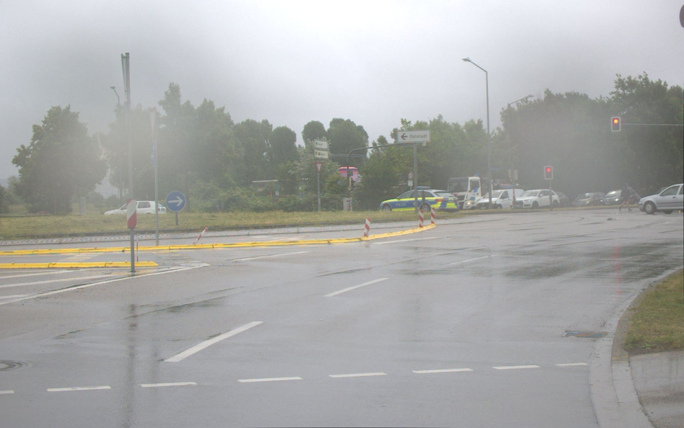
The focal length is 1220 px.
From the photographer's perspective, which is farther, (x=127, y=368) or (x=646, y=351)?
(x=127, y=368)

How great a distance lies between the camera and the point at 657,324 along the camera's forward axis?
39.9 ft

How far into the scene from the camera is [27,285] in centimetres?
1811

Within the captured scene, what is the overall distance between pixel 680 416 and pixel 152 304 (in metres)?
13.9

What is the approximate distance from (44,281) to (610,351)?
10.3m

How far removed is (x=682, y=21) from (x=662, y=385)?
274 cm

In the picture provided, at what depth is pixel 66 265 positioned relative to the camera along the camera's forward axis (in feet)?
71.7

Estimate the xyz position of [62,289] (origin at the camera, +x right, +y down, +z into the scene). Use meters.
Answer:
(-4.00, 1.15, 17.58)

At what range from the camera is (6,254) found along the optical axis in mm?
26169

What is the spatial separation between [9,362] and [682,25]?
605 centimetres

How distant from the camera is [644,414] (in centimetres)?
826

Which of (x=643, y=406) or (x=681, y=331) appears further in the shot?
(x=681, y=331)

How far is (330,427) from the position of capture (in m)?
7.79

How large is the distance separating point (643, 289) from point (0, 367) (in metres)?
10.1

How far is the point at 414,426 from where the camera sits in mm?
7957

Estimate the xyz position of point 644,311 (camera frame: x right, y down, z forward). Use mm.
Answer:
(3298, 1097, 13206)

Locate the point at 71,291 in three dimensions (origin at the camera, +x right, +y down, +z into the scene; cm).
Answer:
(-380, 115, 1726)

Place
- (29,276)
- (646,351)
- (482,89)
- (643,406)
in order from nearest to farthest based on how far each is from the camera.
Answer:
(643,406) → (646,351) → (29,276) → (482,89)

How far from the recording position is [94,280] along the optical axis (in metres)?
18.9

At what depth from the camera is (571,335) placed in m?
12.5

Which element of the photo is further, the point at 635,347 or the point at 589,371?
the point at 635,347

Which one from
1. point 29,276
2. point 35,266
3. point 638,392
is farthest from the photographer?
point 35,266

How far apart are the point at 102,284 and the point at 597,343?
8618mm
